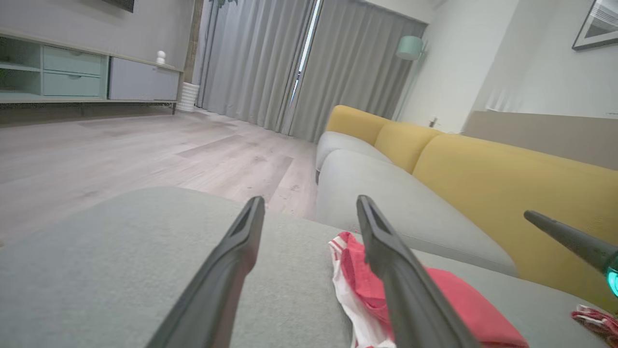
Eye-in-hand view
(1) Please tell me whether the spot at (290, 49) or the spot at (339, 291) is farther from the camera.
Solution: The farther one is the spot at (290, 49).
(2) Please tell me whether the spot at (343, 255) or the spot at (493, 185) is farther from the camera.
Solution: The farther one is the spot at (493, 185).
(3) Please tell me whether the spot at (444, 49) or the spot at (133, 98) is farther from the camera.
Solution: The farther one is the spot at (444, 49).
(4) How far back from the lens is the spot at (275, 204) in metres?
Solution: 1.33 metres, roughly.
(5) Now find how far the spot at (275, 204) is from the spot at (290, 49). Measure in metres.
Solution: Best guess: 2.87 metres.
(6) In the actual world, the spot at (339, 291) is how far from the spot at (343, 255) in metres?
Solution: They're about 0.04 metres apart.
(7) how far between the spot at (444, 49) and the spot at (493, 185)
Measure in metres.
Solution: Around 2.20 metres.
